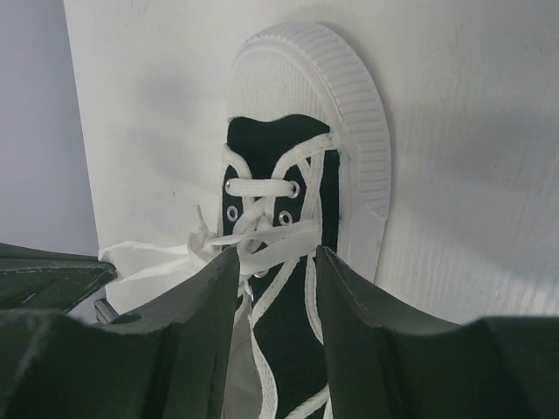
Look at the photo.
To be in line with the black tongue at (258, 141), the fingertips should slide 1.0 centimeters left.
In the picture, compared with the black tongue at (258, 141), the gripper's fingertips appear lower.
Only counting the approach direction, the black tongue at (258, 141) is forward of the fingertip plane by 6.4 centimeters.
